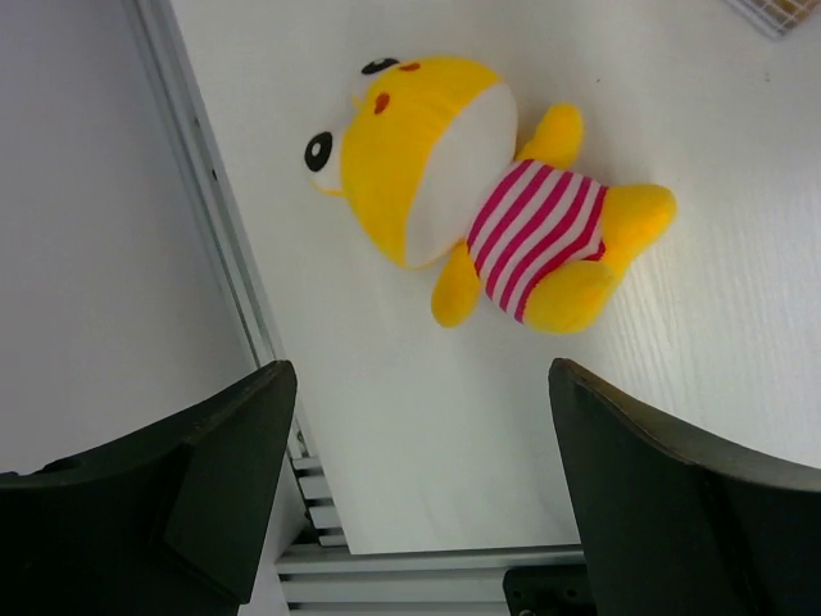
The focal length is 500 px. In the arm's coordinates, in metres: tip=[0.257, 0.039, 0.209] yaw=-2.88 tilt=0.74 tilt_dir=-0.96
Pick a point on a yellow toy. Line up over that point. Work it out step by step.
Yellow toy: pixel (431, 176)
Spot straight below the gripper: (497, 300)
Error right in the image ≈ -0.029 m
Error up in the image ≈ 0.065 m
Image right, in the arm's axes = (cos(yaw), sin(yaw)) = (cos(-2.88), sin(-2.88)) = (-0.966, -0.259)
Image up, in the arm's axes = (-sin(yaw), cos(yaw)) = (0.259, -0.966)
Move = error right · image right + error up · image up = -0.029 · (-0.966, -0.259) + 0.065 · (0.259, -0.966) = (0.045, -0.055) m
Goal = tip + move = (0.257, 0.039) + (0.045, -0.055) = (0.302, -0.016) m
Distance to move = √(0.045² + (-0.055)²) = 0.071 m
Lined up already (within 0.02 m)? 0.071 ≥ 0.02, so no
